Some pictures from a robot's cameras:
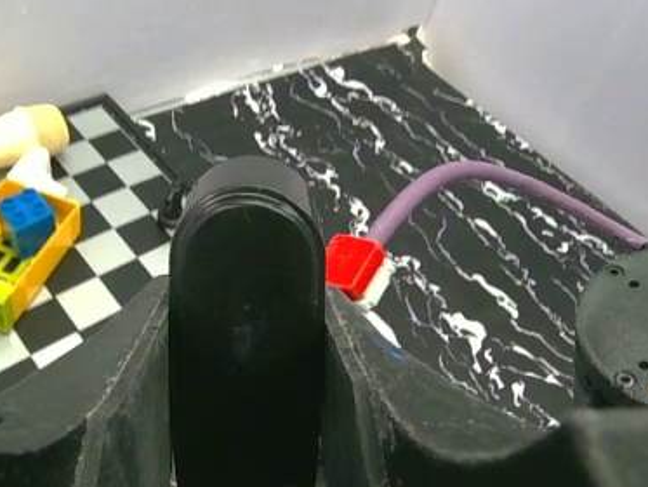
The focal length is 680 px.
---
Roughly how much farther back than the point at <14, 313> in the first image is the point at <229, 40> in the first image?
24.8 cm
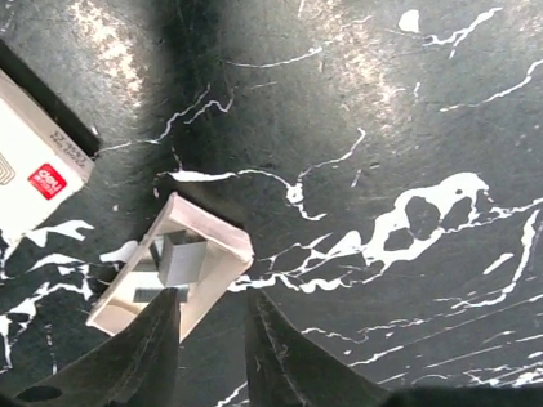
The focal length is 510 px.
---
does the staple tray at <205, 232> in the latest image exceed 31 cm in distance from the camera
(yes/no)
no
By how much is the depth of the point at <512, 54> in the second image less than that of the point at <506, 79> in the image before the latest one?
68.5 cm
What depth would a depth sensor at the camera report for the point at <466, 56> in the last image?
14.8 cm
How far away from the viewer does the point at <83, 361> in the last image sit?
8.7 cm
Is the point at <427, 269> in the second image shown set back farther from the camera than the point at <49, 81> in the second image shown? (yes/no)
yes
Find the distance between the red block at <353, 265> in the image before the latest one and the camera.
21.2 cm
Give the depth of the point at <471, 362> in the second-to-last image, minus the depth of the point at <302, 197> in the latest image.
40.1 cm
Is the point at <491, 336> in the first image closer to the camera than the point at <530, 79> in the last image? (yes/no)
no
